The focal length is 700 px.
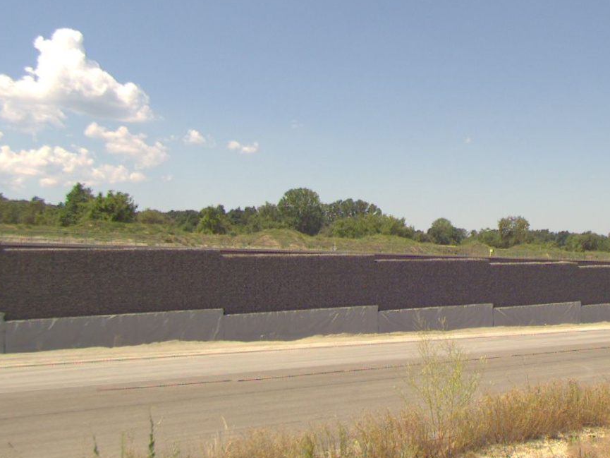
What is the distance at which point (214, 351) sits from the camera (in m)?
31.3

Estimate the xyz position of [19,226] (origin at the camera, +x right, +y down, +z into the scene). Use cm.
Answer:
(-3132, -11, 8441)

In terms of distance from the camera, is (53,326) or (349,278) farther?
(349,278)

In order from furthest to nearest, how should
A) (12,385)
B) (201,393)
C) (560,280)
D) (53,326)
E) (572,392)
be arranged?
(560,280) > (53,326) > (12,385) > (201,393) > (572,392)

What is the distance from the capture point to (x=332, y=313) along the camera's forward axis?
40693mm

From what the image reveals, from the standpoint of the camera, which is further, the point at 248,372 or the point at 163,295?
the point at 163,295

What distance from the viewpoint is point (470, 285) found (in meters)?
46.6

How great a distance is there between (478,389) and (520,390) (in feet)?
3.93

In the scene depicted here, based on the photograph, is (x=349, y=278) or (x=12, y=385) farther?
(x=349, y=278)

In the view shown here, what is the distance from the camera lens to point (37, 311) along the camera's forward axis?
109ft

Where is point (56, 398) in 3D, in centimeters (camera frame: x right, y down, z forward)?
(-647, 434, 1965)

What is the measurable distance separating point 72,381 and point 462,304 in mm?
29052

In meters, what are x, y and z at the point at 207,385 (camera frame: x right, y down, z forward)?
(-2.82, 4.49, 21.40)

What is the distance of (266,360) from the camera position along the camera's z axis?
27.6 metres

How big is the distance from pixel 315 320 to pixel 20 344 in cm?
1487

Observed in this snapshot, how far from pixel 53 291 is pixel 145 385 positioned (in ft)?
45.7

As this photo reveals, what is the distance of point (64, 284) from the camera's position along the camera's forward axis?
33.9 m

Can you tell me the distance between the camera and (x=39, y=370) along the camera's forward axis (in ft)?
84.7

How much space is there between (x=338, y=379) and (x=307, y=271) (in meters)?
18.3

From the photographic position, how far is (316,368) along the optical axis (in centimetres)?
2506

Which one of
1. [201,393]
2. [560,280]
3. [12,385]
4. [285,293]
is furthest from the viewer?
[560,280]

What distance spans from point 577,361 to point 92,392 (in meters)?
17.1

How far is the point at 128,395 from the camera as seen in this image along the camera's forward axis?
1984 cm
